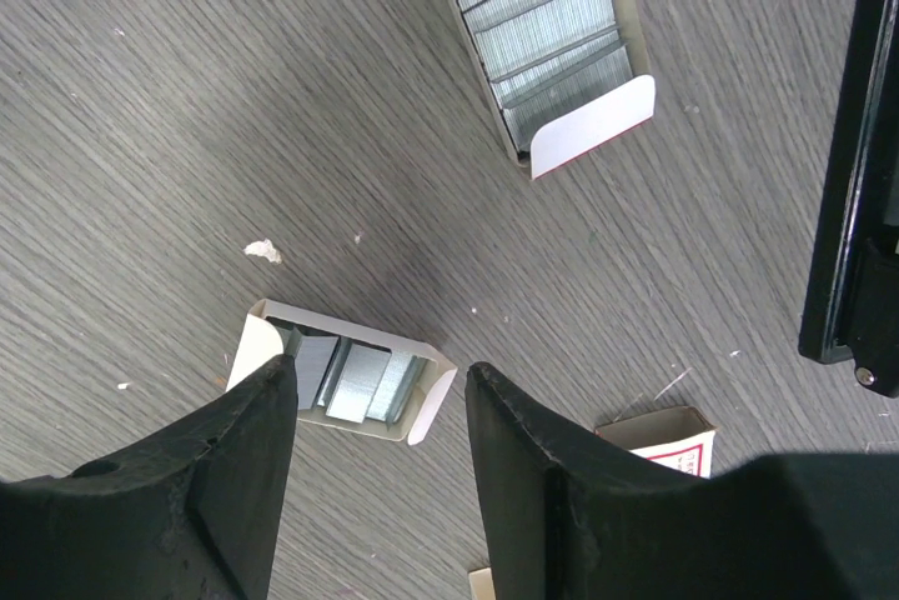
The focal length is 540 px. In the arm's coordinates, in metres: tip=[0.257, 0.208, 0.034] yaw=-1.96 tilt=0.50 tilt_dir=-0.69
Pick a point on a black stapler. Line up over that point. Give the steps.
Black stapler: pixel (867, 188)
Spot straight below the gripper: (374, 353)
Gap right in the picture ≈ 0.153 m
Gap up in the picture ≈ 0.044 m
Picture right, in the arm's axes = (cos(yaw), sin(yaw)) = (cos(-1.96), sin(-1.96)) = (-0.379, -0.925)
Picture up, in the arm's axes = (-sin(yaw), cos(yaw)) = (0.925, -0.379)
Move = gap right * picture right + gap up * picture up = 0.153 * (-0.379, -0.925) + 0.044 * (0.925, -0.379) = (-0.017, -0.158) m
Target = tip + move = (0.257, 0.208) + (-0.017, -0.158) = (0.240, 0.050) m
Length of the move = sqrt((-0.017)^2 + (-0.158)^2) = 0.159 m
Already lined up (within 0.02 m)? 0.159 >= 0.02, so no
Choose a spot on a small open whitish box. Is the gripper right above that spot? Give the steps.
Small open whitish box: pixel (423, 406)
Spot straight below the gripper: (374, 353)
Gap right in the picture ≈ 0.014 m
Gap up in the picture ≈ -0.018 m
Picture right, in the arm's axes = (cos(yaw), sin(yaw)) = (cos(-1.96), sin(-1.96)) = (-0.379, -0.925)
Picture up, in the arm's axes = (-sin(yaw), cos(yaw)) = (0.925, -0.379)
Move = gap right * picture right + gap up * picture up = 0.014 * (-0.379, -0.925) + (-0.018) * (0.925, -0.379) = (-0.022, -0.006) m
Target = tip + move = (0.257, 0.208) + (-0.022, -0.006) = (0.235, 0.202) m
Length of the move = sqrt((-0.022)^2 + (-0.006)^2) = 0.023 m
Lined up (within 0.02 m)? 0.023 >= 0.02, so no
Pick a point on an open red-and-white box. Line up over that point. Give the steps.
Open red-and-white box: pixel (561, 63)
Spot straight below the gripper: (374, 353)
Gap right in the picture ≈ 0.048 m
Gap up in the picture ≈ 0.079 m
Picture right, in the arm's axes = (cos(yaw), sin(yaw)) = (cos(-1.96), sin(-1.96)) = (-0.379, -0.925)
Picture up, in the arm's axes = (-sin(yaw), cos(yaw)) = (0.925, -0.379)
Move = gap right * picture right + gap up * picture up = 0.048 * (-0.379, -0.925) + 0.079 * (0.925, -0.379) = (0.055, -0.074) m
Target = tip + move = (0.257, 0.208) + (0.055, -0.074) = (0.312, 0.134) m
Length of the move = sqrt(0.055^2 + (-0.074)^2) = 0.092 m
Already lined up (within 0.02 m)? 0.092 >= 0.02, so no
